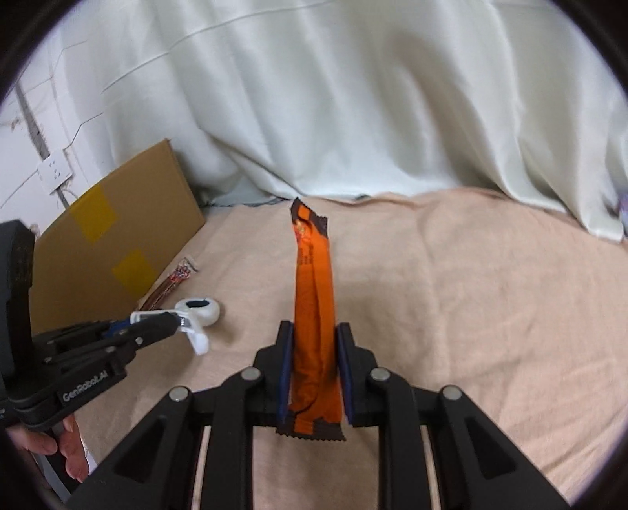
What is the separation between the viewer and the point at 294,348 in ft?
0.340

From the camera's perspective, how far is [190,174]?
14.46 inches

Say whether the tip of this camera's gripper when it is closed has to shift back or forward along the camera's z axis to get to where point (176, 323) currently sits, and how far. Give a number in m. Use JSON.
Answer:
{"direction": "forward", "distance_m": 0.024}

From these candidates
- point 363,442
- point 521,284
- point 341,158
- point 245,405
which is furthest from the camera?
point 341,158

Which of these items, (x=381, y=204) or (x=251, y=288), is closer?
(x=251, y=288)

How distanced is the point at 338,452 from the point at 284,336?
84mm

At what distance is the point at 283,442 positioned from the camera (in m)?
0.121

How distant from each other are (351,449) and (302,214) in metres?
0.153

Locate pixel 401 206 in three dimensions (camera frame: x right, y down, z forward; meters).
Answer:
(0.105, -0.072, 0.274)

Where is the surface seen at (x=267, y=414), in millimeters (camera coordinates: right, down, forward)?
(-15, 46, 64)

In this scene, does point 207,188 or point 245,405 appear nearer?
point 245,405

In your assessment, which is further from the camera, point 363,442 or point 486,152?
point 486,152

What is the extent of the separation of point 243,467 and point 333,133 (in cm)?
34.1

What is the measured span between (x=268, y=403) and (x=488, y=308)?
17.0cm

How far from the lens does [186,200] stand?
0.330 meters

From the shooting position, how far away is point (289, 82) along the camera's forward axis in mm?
241

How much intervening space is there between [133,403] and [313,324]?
20.4 cm

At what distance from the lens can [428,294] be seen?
0.578 feet

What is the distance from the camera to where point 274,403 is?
2.65 inches

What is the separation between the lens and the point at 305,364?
9.7 centimetres

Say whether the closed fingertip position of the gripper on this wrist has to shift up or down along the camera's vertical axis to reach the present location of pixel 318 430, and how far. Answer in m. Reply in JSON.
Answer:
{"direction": "down", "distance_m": 0.030}

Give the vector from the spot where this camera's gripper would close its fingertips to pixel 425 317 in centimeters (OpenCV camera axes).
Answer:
(8.0, 0.2, 3.3)

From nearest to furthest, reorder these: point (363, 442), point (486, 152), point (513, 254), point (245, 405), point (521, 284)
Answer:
point (245, 405), point (363, 442), point (521, 284), point (513, 254), point (486, 152)

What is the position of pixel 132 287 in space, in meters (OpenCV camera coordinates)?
(-0.237, 0.028, 0.247)

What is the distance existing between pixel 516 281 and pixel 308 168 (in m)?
0.295

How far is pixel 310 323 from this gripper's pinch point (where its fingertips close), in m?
0.023

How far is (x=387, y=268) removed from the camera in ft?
0.684
